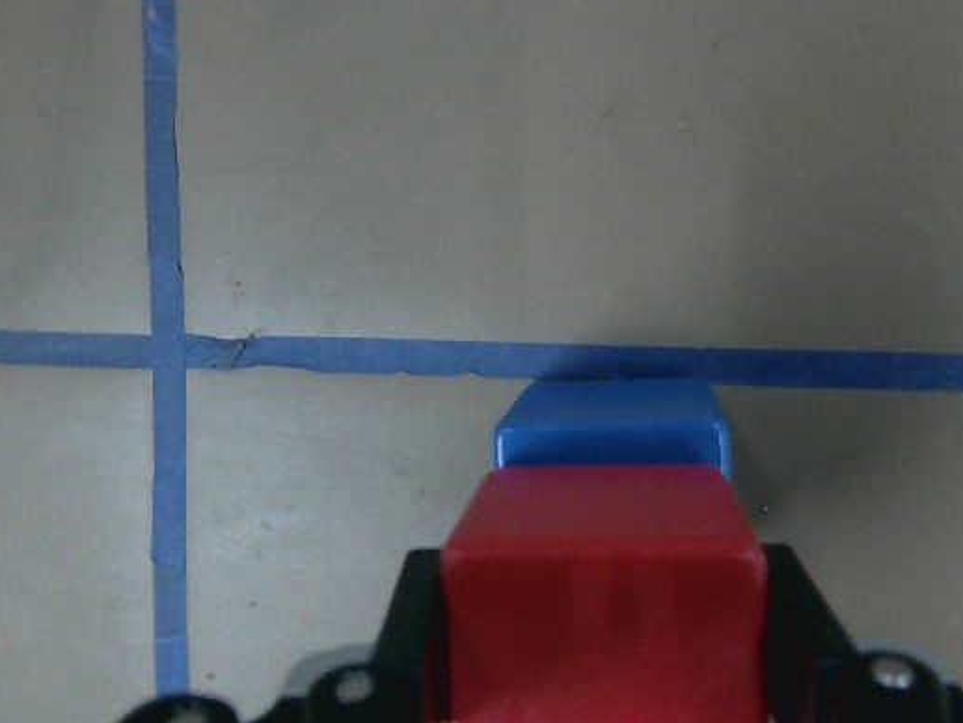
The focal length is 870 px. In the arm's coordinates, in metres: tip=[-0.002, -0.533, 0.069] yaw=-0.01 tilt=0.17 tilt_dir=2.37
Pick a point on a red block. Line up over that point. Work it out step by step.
Red block: at (606, 580)
Going straight down, the gripper lands at: (596, 593)
Offset right in the image ≈ 0.003 m
Offset up in the image ≈ 0.010 m
Image right, in the arm's axes = (cos(yaw), sin(yaw)) = (cos(-0.01), sin(-0.01)) = (1.000, -0.010)
Image up, in the arm's axes = (-sin(yaw), cos(yaw)) = (0.010, 1.000)
Move = offset right × image right + offset up × image up = 0.003 × (1.000, -0.010) + 0.010 × (0.010, 1.000) = (0.003, 0.010) m
Goal = tip + move = (-0.002, -0.533) + (0.003, 0.010) = (0.001, -0.523) m
Distance to move = √(0.003² + 0.010²) = 0.010 m
Lined up to begin with (within 0.02 m)? 0.010 < 0.02, so yes
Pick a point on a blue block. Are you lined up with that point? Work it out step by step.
Blue block: at (613, 423)
Going straight down, the gripper lands at: (596, 593)
Offset right in the image ≈ 0.003 m
Offset up in the image ≈ 0.028 m
Image right, in the arm's axes = (cos(yaw), sin(yaw)) = (cos(-0.01), sin(-0.01)) = (1.000, -0.010)
Image up, in the arm's axes = (-sin(yaw), cos(yaw)) = (0.010, 1.000)
Move = offset right × image right + offset up × image up = 0.003 × (1.000, -0.010) + 0.028 × (0.010, 1.000) = (0.003, 0.028) m
Goal = tip + move = (-0.002, -0.533) + (0.003, 0.028) = (0.001, -0.505) m
Distance to move = √(0.003² + 0.028²) = 0.028 m
Lined up (within 0.02 m)? 0.028 ≥ 0.02, so no
